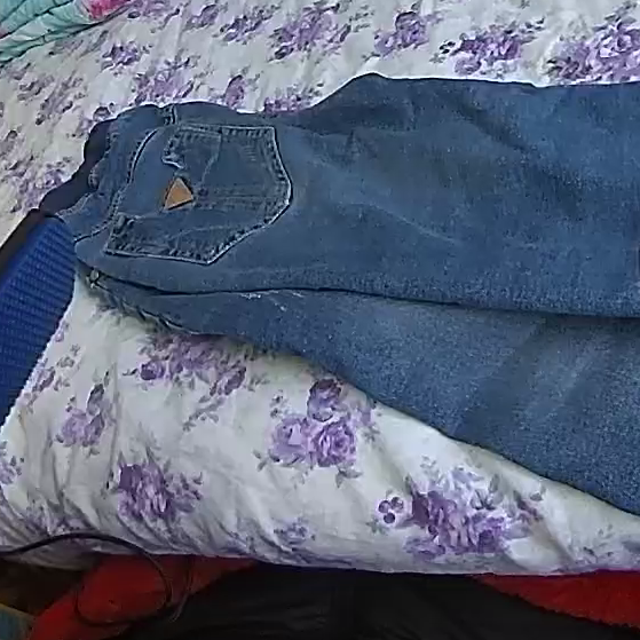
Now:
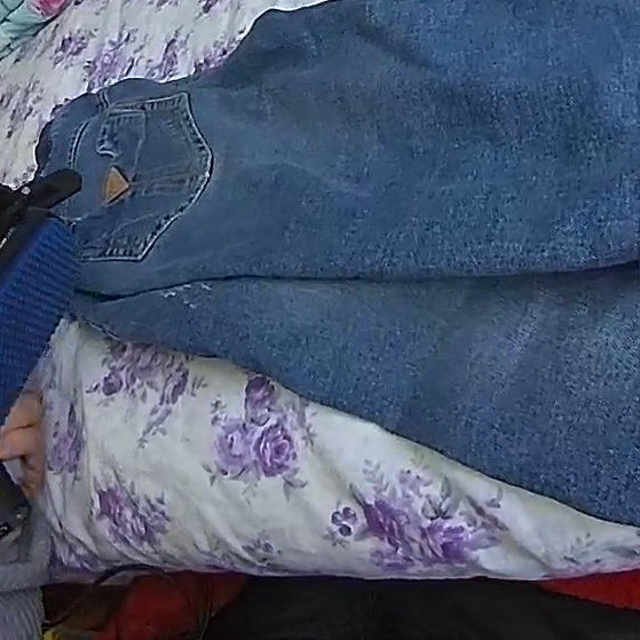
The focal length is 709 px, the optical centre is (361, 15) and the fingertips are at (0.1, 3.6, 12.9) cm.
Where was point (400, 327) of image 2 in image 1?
[473, 349]
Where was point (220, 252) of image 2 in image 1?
[310, 267]
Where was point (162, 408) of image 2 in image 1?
[212, 397]
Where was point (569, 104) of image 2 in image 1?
[639, 196]
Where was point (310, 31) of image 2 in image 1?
[411, 99]
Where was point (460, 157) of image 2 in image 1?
[542, 223]
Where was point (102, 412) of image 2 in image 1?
[139, 394]
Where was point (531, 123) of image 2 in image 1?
[607, 206]
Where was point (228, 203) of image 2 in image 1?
[310, 228]
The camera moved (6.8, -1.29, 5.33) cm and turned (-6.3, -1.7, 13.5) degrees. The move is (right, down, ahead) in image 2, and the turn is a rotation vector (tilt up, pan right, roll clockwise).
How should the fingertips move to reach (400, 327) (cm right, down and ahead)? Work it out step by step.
Match in image 1: (473, 349)
Lens distortion: too large to triangulate
Depth: about 22.2 cm
Right of the camera: about 1.3 cm
Down from the camera: about 10.5 cm
Offset = (right, down, depth) - fingertips = (1.3, 10.5, 22.2) - (0.1, 3.6, 12.9) = (1.2, 6.9, 9.3) cm
Between the fingers? no
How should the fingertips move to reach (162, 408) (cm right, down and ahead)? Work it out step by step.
Match in image 1: (212, 397)
Lens distortion: too large to triangulate
Depth: about 27.5 cm
Right of the camera: about -9.0 cm
Down from the camera: about 17.7 cm
Offset = (right, down, depth) - fingertips = (-9.0, 17.7, 27.5) - (0.1, 3.6, 12.9) = (-9.1, 14.1, 14.6) cm
Between the fingers? no
